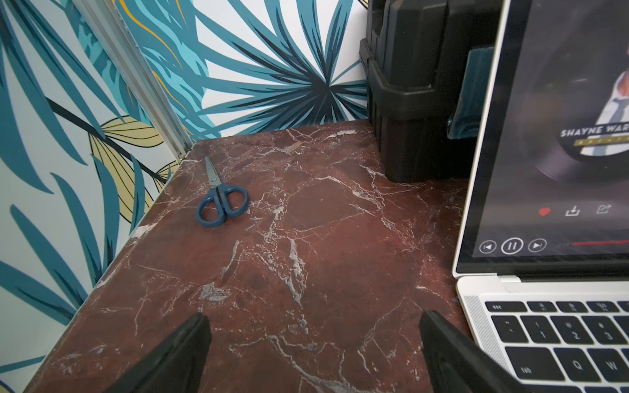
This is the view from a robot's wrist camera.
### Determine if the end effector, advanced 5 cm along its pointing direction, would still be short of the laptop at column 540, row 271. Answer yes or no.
yes

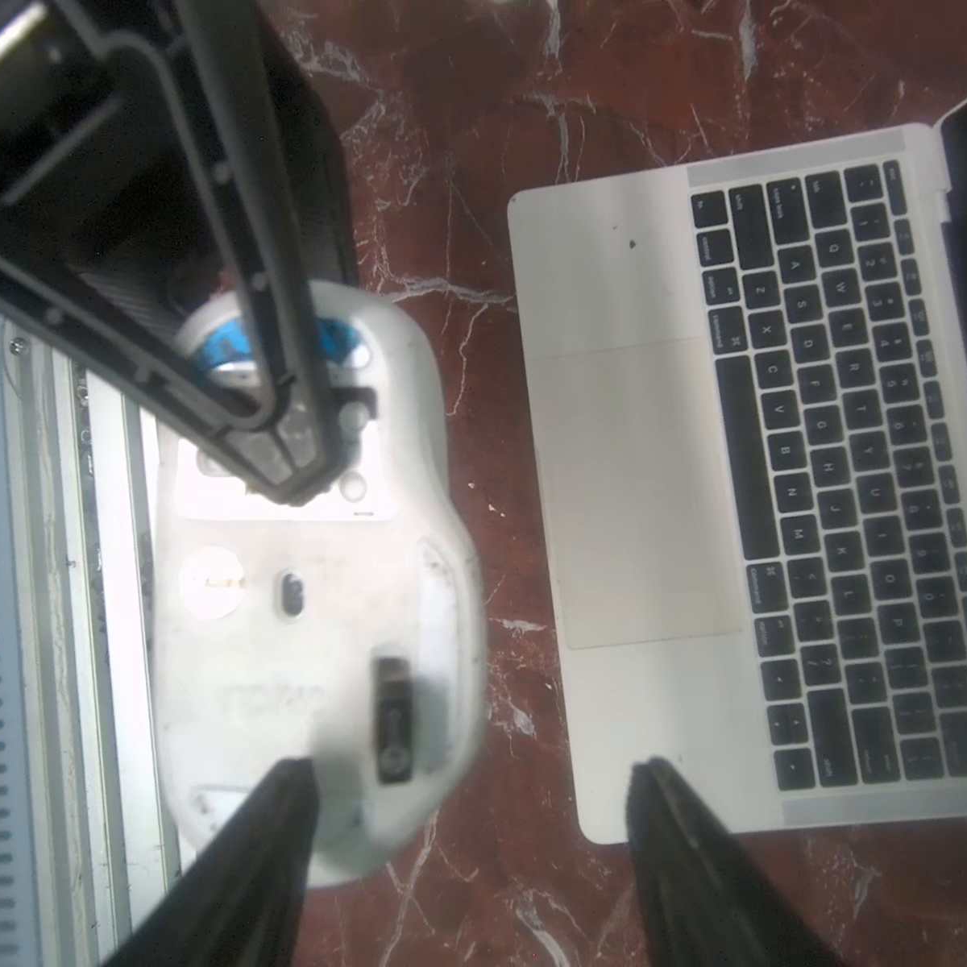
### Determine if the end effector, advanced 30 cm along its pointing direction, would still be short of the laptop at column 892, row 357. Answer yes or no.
no

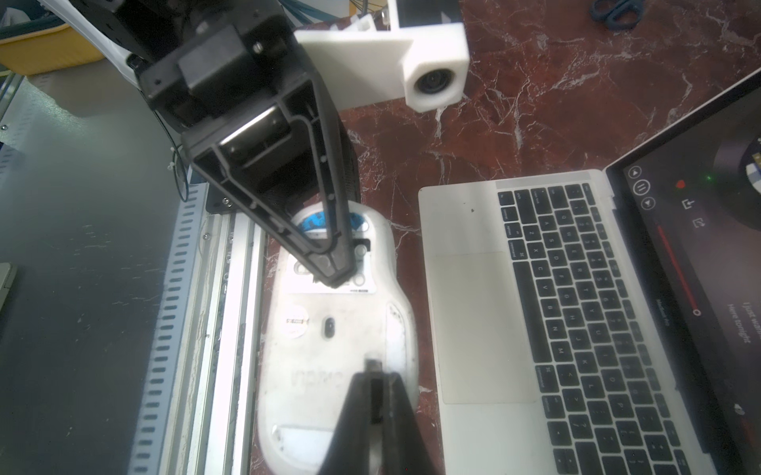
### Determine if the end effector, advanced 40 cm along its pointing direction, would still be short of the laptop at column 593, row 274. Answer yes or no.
no

